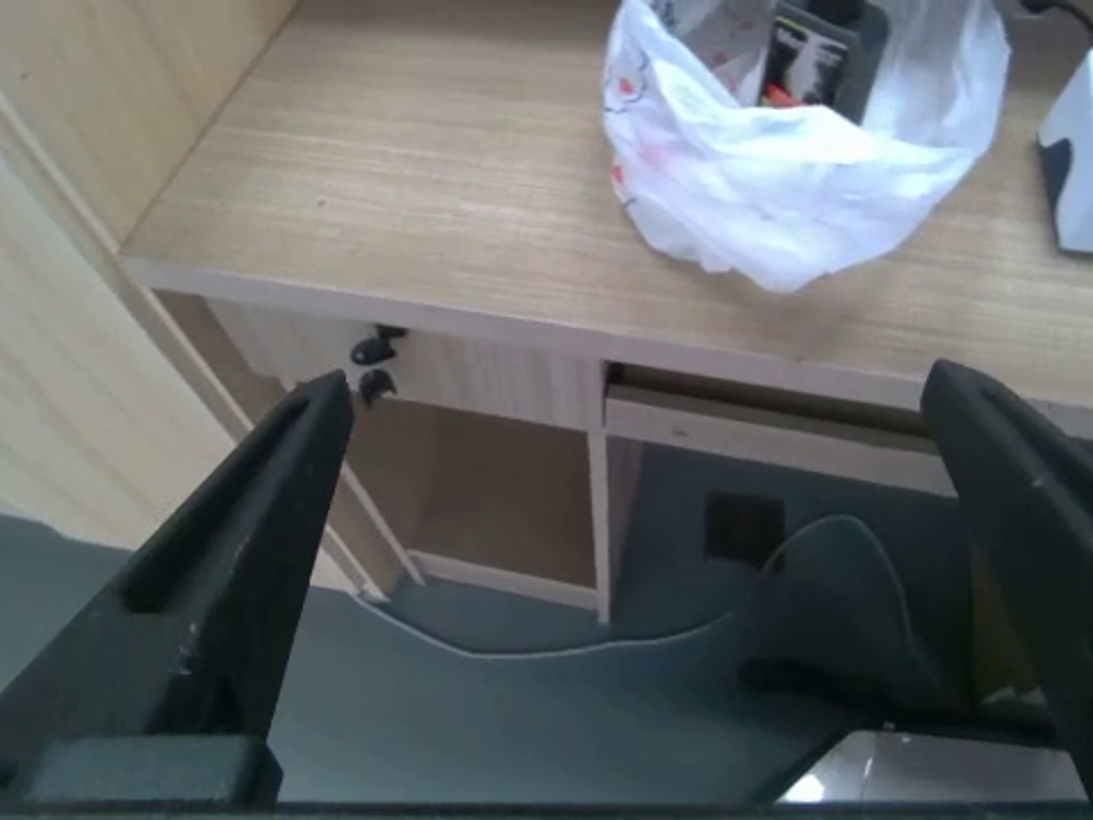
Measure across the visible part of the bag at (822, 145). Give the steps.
Physical size ~ 21.2 cm
Edge pixels: (613, 145), (987, 145)
Apparent size = 987 - 613 = 374 px
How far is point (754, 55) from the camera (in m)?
0.545
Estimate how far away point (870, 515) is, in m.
1.122
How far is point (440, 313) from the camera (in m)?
0.457
